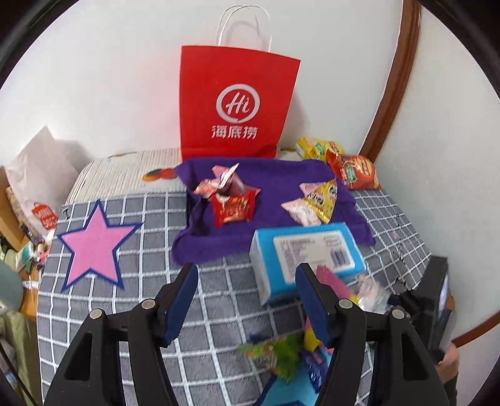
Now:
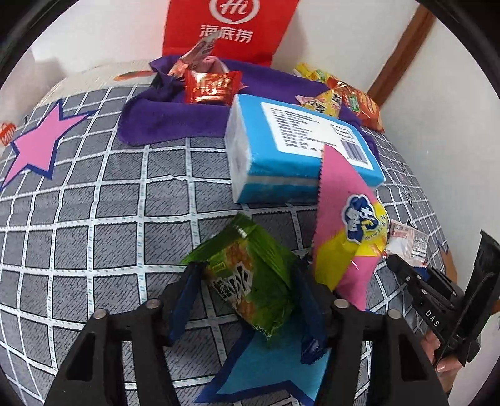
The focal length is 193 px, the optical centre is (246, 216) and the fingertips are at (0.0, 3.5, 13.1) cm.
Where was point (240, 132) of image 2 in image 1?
[262, 267]
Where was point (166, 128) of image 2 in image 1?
[207, 252]
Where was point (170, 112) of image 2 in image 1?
[209, 243]
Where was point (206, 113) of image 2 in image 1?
[235, 242]
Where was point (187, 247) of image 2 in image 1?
[237, 336]
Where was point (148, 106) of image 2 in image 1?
[192, 241]
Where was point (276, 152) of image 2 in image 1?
[285, 284]
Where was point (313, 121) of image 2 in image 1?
[310, 242]
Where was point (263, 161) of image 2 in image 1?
[277, 291]
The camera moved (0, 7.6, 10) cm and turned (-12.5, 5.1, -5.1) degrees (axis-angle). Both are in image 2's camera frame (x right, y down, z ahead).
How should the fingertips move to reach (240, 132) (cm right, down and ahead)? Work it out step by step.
In image 1: (262, 267)
Lens distortion: too large to triangulate
Estimated depth ≈ 13.8 cm
Right of the camera ≈ -0.5 cm
Down from the camera ≈ -6.5 cm
From the fingertips = (right, down, depth) - fingertips = (-0.5, -6.5, 13.8) - (0.0, 3.5, 13.1) = (-0.5, -10.0, 0.7) cm
Would closing now pinch that exact spot? no
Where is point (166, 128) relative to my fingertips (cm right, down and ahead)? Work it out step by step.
In image 1: (207, 252)
Lens distortion: too large to triangulate
Estimated depth ≈ 16.5 cm
Right of the camera ≈ -8.0 cm
Down from the camera ≈ -8.8 cm
From the fingertips = (right, down, depth) - fingertips = (-8.0, -8.8, 16.5) - (0.0, 3.5, 13.1) = (-8.0, -12.3, 3.4) cm
Would closing now pinch that exact spot? no
